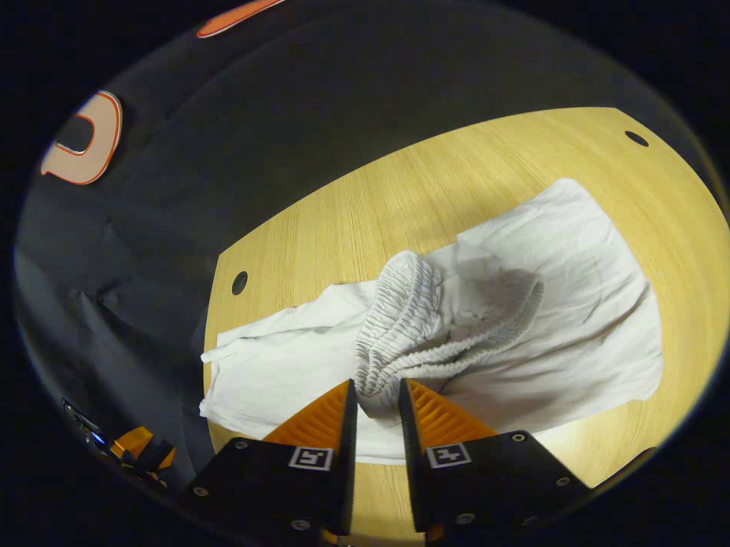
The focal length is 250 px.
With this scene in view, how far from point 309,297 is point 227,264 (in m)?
0.310

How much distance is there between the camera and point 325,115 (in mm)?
282

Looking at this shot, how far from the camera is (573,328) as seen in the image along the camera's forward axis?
0.128 metres

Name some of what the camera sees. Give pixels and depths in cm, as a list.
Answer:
- trousers (566,304): 14.1 cm
- elastic waistband (414,319): 16.4 cm
- booth wall (307,99): 24.8 cm

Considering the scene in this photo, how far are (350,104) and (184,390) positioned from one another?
0.947 metres

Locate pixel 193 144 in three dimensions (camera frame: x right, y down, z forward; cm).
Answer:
(-27.1, -23.2, 25.8)

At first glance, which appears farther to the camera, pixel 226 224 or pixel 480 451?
pixel 226 224

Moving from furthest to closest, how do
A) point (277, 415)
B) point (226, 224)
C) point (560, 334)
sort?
point (226, 224) > point (277, 415) > point (560, 334)

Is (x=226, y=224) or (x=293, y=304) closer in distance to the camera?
(x=293, y=304)

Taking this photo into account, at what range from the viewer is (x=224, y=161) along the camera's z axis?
12.28 inches

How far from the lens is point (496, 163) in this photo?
272 millimetres

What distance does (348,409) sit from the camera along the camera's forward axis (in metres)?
0.101

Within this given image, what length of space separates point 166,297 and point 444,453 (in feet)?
2.510

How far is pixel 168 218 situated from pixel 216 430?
0.499 metres

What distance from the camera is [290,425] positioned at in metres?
0.083

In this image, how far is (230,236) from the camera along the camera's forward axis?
0.499 meters

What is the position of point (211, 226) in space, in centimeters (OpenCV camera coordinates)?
(-33.5, -11.8, 44.8)

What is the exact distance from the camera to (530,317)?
0.146m
